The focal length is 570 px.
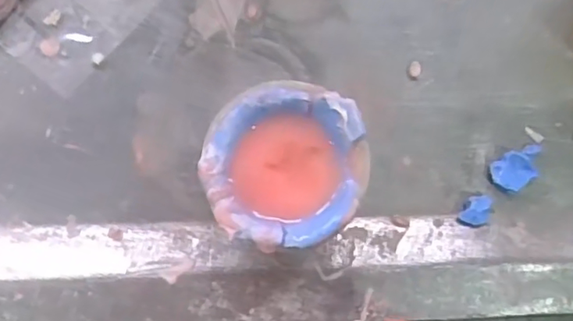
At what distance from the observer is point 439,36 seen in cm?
19.6

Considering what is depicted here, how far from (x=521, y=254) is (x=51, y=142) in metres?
0.161

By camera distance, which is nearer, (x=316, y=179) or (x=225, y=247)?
(x=316, y=179)

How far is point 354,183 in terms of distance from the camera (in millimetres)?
160

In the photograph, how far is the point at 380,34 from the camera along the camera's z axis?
19.4cm

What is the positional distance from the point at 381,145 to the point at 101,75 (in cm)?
9.5

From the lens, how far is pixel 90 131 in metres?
0.183

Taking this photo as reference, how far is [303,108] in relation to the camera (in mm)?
158

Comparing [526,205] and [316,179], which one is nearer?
[316,179]

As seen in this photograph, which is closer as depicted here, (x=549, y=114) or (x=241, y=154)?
(x=241, y=154)

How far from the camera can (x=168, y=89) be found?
0.187 metres

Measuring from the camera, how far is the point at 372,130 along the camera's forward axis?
19.6 cm

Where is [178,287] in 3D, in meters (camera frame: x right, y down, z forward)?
(-0.034, 0.040, 0.181)

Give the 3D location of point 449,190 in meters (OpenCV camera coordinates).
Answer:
(0.056, 0.010, 0.198)

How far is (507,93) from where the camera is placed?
20.1cm

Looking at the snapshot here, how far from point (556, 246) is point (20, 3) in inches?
7.68

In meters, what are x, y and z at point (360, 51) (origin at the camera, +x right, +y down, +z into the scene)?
(0.025, -0.037, 0.194)

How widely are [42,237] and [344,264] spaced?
9.7cm

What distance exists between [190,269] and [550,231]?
0.124 meters

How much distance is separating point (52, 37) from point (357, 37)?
0.326 feet

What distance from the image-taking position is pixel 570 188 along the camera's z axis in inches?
8.00
